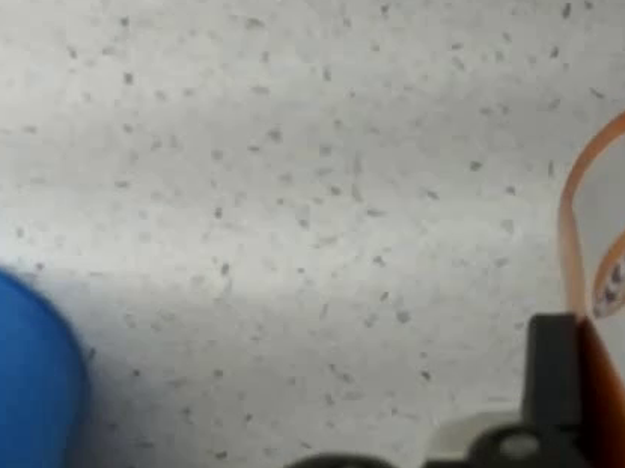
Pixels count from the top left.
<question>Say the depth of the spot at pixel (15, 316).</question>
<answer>25.9 cm</answer>
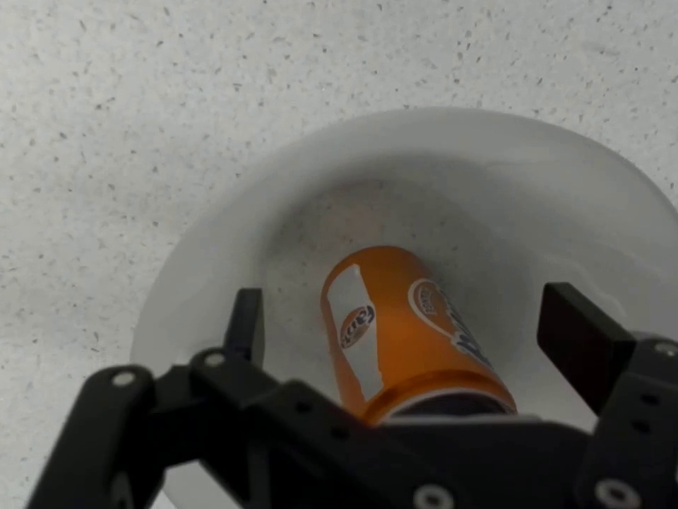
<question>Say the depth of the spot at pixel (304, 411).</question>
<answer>9.1 cm</answer>
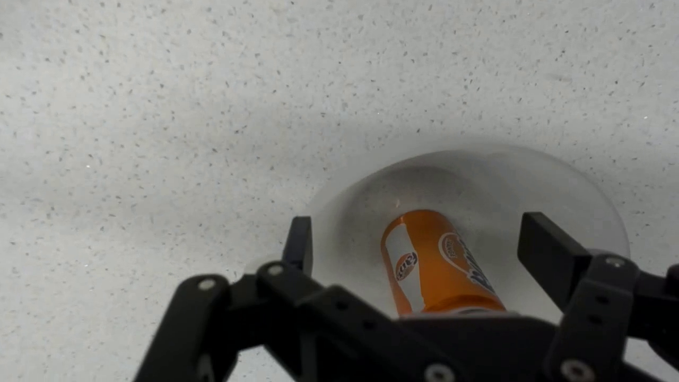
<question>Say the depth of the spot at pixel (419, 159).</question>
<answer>27.0 cm</answer>
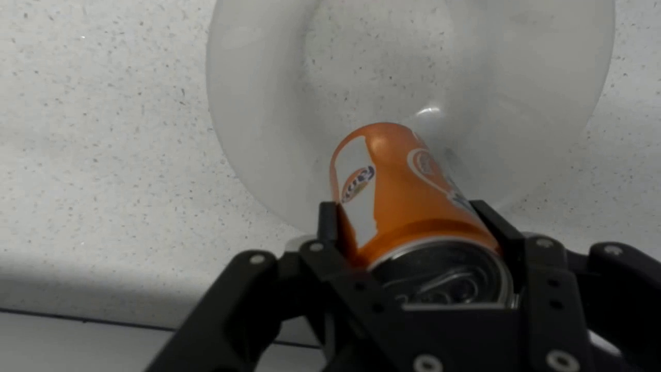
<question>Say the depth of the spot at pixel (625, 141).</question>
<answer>31.8 cm</answer>
